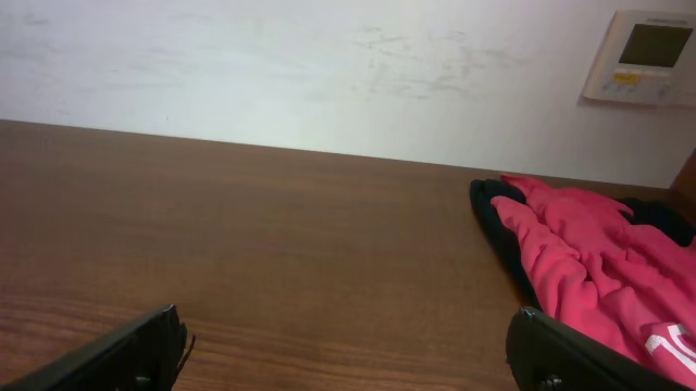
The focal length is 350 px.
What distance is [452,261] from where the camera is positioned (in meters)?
0.39

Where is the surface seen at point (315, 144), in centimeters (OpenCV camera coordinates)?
(-5.1, -8.7, 62.3)

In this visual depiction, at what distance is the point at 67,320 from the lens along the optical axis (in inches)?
11.17

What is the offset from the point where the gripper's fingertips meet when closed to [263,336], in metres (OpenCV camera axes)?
(-0.066, 0.081, 0.192)

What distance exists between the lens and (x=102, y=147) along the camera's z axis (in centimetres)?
57.0

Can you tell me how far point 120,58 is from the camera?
22.47 inches

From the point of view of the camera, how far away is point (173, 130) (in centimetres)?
62.7

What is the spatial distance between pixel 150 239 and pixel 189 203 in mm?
77

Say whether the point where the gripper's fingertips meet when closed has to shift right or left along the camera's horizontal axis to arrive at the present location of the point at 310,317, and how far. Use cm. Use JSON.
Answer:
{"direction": "left", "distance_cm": 3.0}

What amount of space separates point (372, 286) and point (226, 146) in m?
0.40

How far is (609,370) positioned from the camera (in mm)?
61

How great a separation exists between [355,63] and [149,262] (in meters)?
0.40

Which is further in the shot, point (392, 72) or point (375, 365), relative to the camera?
point (392, 72)

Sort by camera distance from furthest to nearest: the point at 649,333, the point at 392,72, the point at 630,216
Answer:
the point at 392,72
the point at 630,216
the point at 649,333

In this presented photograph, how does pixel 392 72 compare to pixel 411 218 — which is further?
pixel 392 72

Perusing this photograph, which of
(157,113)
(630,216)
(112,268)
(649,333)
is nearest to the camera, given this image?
(649,333)

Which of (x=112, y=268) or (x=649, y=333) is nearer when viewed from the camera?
(x=649, y=333)

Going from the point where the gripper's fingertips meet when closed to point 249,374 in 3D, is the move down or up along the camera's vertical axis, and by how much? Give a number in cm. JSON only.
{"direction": "down", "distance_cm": 9.7}

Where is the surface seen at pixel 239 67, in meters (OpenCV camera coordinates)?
(-0.170, -0.205, 0.568)

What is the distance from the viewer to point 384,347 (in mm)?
287

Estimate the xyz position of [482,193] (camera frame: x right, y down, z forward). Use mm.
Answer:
(199, -1, 510)

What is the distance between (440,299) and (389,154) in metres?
0.33

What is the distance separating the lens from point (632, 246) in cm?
38.2

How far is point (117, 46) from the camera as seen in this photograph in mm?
563

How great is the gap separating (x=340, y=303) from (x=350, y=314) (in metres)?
0.01

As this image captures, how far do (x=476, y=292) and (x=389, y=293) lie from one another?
0.09 m

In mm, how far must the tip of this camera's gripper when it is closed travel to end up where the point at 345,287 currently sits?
254
